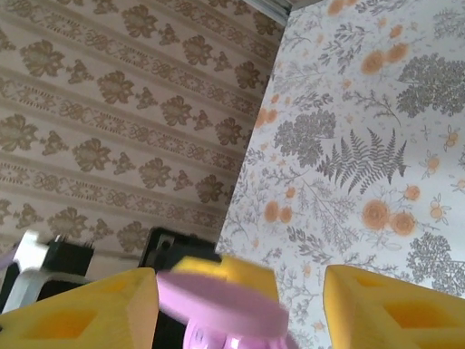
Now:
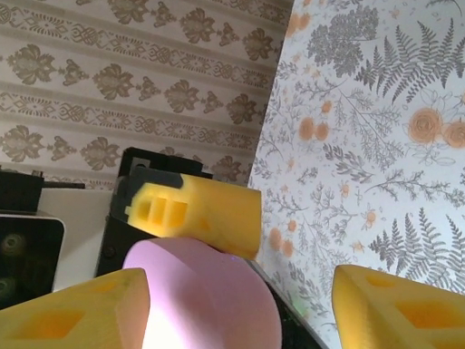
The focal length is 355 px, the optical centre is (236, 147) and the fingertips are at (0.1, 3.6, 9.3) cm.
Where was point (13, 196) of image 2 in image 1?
[72, 262]
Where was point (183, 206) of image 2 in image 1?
[223, 277]
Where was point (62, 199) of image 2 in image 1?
[104, 267]
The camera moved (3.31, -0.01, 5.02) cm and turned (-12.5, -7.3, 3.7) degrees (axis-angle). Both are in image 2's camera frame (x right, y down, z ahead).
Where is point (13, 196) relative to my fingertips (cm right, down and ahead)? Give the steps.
Match in image 1: (72, 262)
Lens distortion: small
With the camera's turn undone = (72, 262) rotated by (12.5, 7.3, -3.7) degrees = (135, 185)
Parallax in x = 135 - 13 = 122 px
Pixels from centre = 135 - 236 = -101 px
Depth = (focal length · move right - pixels from centre · move ahead) / parallax = (355 · 3.31 - (-101) · 5.02) / 122 = (1175.05 - (-507.02)) / 122 = 1682.07 / 122 = 13.8 cm
Right of the camera ≈ -8.8 cm
Down from the camera ≈ 1.9 cm
Offset = (right, down, depth) - fingertips = (-8.8, 1.9, 13.8) - (0.1, 3.6, 9.3) = (-8.9, -1.7, 4.5) cm
Between the fingers? no
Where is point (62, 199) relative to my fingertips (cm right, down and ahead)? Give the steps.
Match in image 1: (104, 267)
Lens distortion: small
With the camera's turn undone = (104, 267) rotated by (12.5, 7.3, -3.7) degrees = (163, 189)
Parallax in x = 163 - 62 = 101 px
Pixels from centre = 163 - 236 = -73 px
Depth = (focal length · move right - pixels from centre · move ahead) / parallax = (355 · 3.31 - (-73) · 5.02) / 101 = (1175.05 - (-366.46)) / 101 = 1541.51 / 101 = 15.3 cm
Right of the camera = (x - centre x) · depth / focal length = (62 - 236) · 15.3 / 355 = -7.5 cm
Down from the camera = (y - centre y) · depth / focal length = (199 - 147) · 15.3 / 355 = 2.2 cm
Offset = (right, down, depth) - fingertips = (-7.5, 2.2, 15.3) - (0.1, 3.6, 9.3) = (-7.6, -1.4, 6.0) cm
Between the fingers? no
